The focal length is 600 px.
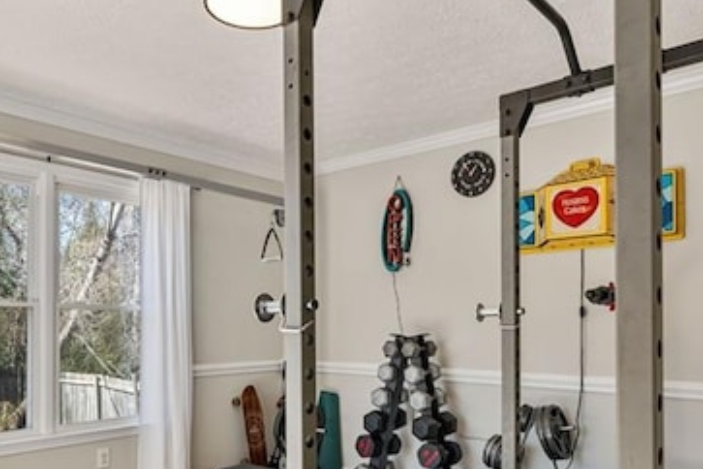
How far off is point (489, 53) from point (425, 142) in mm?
1311

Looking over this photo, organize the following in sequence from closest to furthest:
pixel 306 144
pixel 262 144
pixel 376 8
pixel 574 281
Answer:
pixel 306 144 → pixel 376 8 → pixel 574 281 → pixel 262 144

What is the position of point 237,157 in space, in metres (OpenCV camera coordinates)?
(-0.90, -0.59, 4.68)

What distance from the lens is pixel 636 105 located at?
90cm

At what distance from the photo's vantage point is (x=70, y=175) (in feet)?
12.0

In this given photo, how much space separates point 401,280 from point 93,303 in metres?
2.17

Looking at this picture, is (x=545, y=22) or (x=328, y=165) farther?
(x=328, y=165)

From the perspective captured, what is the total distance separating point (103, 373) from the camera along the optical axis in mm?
3753

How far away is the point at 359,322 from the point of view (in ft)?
15.3

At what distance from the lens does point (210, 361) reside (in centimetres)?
430

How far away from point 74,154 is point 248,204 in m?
1.81

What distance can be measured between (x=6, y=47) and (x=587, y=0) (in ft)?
8.43

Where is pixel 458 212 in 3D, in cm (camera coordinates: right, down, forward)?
(71, -14, 422)

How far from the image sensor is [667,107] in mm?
3544

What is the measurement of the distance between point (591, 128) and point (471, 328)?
141cm

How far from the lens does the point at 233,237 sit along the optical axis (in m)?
4.62

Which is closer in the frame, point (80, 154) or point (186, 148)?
point (80, 154)

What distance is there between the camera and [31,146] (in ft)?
9.52

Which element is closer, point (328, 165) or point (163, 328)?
point (163, 328)

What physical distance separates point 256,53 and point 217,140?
1443 mm

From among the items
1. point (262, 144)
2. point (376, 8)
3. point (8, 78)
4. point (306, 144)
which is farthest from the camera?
point (262, 144)

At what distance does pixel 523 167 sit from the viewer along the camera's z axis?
3991mm

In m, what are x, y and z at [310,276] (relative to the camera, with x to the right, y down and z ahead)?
(-0.09, 0.09, 1.28)
